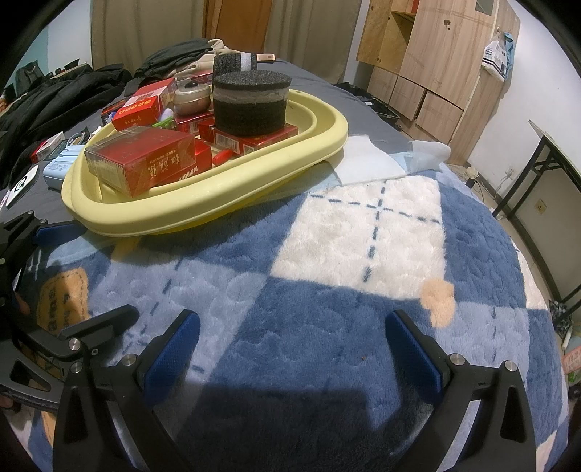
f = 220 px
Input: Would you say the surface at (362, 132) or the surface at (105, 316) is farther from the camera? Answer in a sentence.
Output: The surface at (362, 132) is further.
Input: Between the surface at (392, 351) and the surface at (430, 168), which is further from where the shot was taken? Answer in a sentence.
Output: That's the surface at (430, 168).
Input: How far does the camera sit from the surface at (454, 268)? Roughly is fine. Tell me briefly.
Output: Approximately 14 cm.
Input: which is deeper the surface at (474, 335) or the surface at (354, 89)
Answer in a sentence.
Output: The surface at (354, 89) is deeper.
